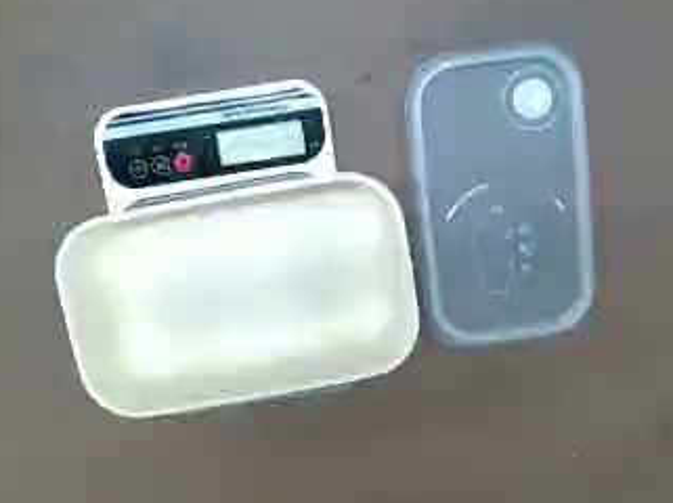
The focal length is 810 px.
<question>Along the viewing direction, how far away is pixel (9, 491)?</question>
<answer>About 567 mm</answer>
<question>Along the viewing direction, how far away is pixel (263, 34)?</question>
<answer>About 530 mm</answer>
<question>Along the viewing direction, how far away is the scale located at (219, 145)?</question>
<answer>About 522 mm</answer>
